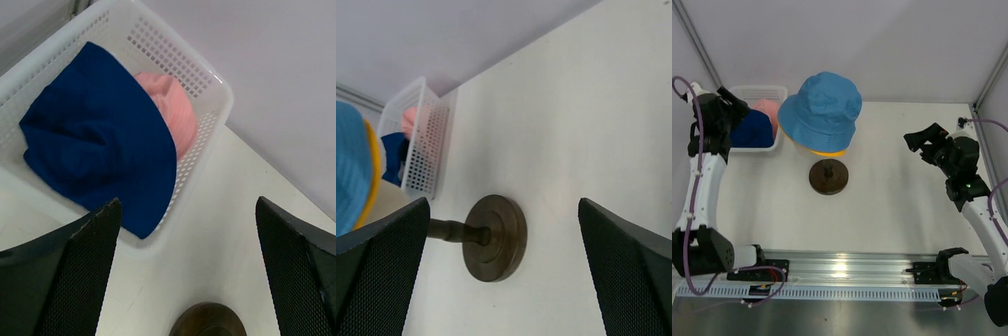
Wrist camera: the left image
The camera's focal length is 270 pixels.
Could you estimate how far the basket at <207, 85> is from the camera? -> around 19.5 in
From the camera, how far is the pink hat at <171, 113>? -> around 17.3 in
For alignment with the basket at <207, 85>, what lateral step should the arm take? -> 1.3 in right
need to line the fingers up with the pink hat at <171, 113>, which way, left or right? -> left
